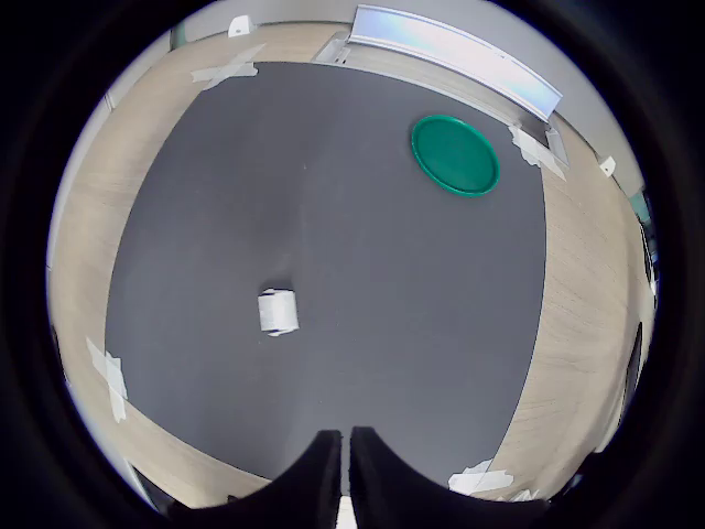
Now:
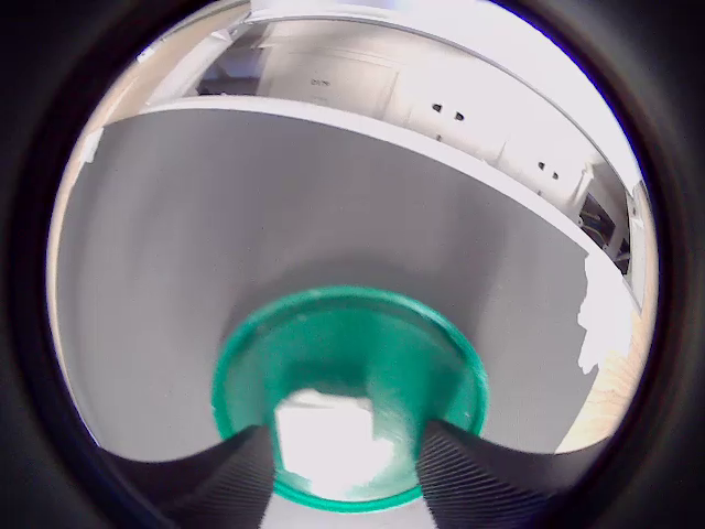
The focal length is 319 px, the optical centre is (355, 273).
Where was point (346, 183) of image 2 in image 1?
[433, 101]
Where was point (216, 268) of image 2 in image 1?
[402, 112]
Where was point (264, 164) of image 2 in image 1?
[409, 93]
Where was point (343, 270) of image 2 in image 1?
[439, 117]
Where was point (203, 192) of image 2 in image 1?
[390, 96]
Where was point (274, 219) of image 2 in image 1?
[418, 105]
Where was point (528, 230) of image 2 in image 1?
[482, 117]
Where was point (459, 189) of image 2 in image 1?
[460, 106]
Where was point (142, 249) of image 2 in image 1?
[363, 105]
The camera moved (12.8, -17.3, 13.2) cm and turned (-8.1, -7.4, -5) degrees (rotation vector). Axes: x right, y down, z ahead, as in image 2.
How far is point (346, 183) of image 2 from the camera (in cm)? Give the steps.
Same point in image 1: (433, 101)
Lens distortion: too large to triangulate
Estimated depth ~ 8.3 cm
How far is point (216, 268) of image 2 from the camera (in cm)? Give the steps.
Same point in image 1: (402, 112)
Lens distortion: too large to triangulate
Estimated depth ~ 8.3 cm
